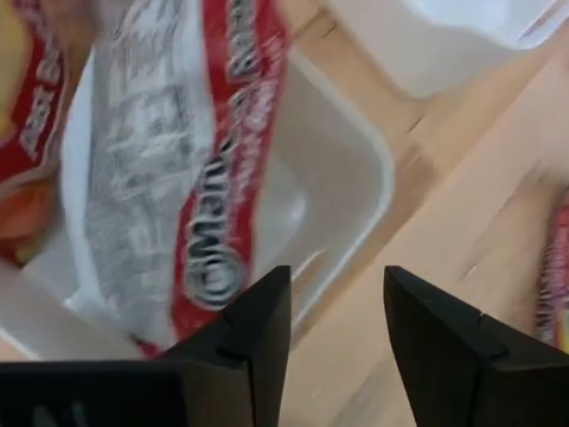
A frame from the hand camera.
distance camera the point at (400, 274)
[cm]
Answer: 9.7 centimeters.
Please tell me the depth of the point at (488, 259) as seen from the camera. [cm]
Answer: 25.3 centimeters.
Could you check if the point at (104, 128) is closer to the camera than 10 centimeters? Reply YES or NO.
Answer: NO.
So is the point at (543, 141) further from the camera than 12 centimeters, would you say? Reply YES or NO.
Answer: YES.
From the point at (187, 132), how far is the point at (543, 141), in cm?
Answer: 27.7 centimeters.
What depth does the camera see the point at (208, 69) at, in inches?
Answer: 4.6 inches.
